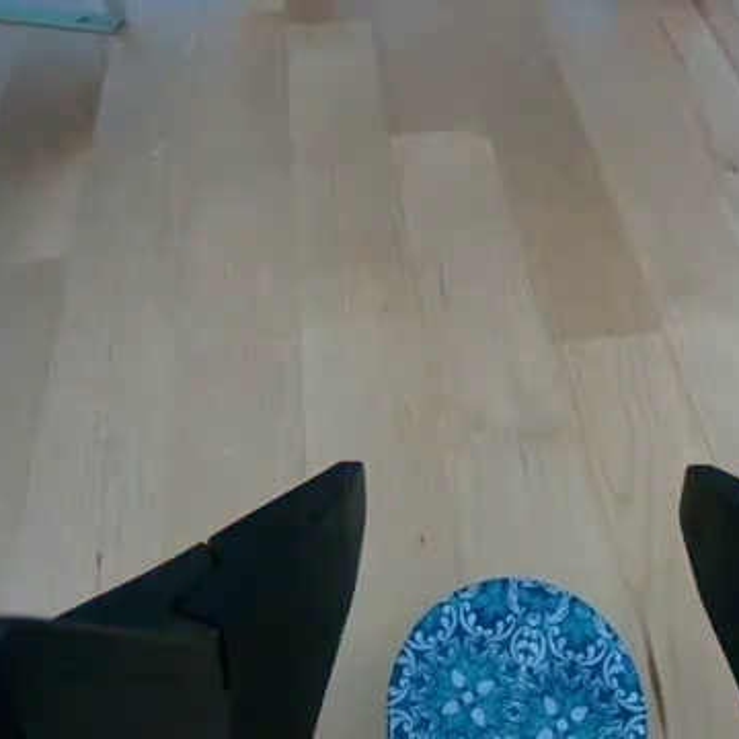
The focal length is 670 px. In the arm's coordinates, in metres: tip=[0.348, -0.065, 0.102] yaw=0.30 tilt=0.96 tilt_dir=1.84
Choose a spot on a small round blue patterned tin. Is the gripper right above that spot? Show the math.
Small round blue patterned tin: at (516, 670)
Going straight down, the gripper lands at: (492, 614)
Offset right in the picture ≈ 0.005 m
Offset up in the picture ≈ -0.013 m
Picture right, in the arm's axes = (cos(yaw), sin(yaw)) = (cos(0.30), sin(0.30)) = (0.955, 0.296)
Picture up, in the arm's axes = (-sin(yaw), cos(yaw)) = (-0.296, 0.955)
Move = offset right × picture right + offset up × picture up = 0.005 × (0.955, 0.296) + (-0.013) × (-0.296, 0.955) = (0.009, -0.011) m
New position = tip + move = (0.348, -0.065) + (0.009, -0.011) = (0.357, -0.076) m
Distance to move = √(0.009² + (-0.011)²) = 0.014 m
Lined up (within 0.02 m)? 0.014 < 0.02, so yes
